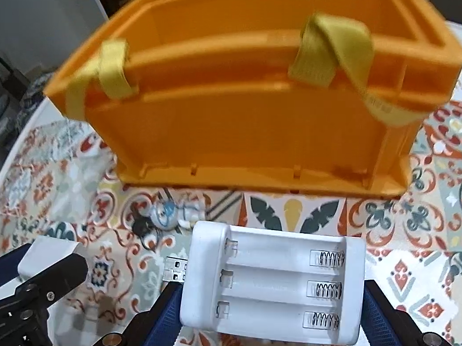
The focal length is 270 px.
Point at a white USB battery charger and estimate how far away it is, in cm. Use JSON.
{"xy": [274, 286], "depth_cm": 11.0}
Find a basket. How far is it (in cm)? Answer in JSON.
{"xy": [258, 121], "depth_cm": 17.6}
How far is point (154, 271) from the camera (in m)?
0.226
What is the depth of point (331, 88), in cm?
13.2
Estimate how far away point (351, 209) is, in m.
0.227
